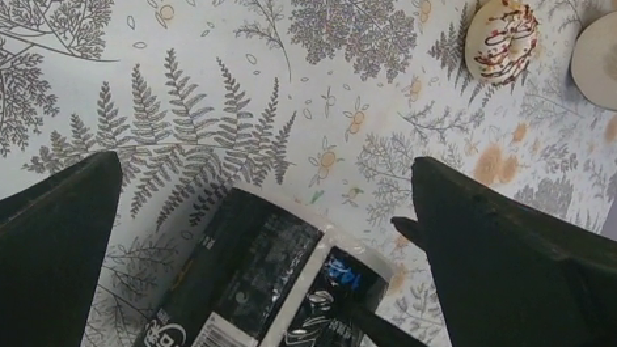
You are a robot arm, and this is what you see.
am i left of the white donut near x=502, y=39 yes
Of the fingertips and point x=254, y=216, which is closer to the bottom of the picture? Point x=254, y=216 is closer to the bottom edge than the fingertips.
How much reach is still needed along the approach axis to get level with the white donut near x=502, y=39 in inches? Looks like 8.0 in.
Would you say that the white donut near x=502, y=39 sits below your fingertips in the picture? No.
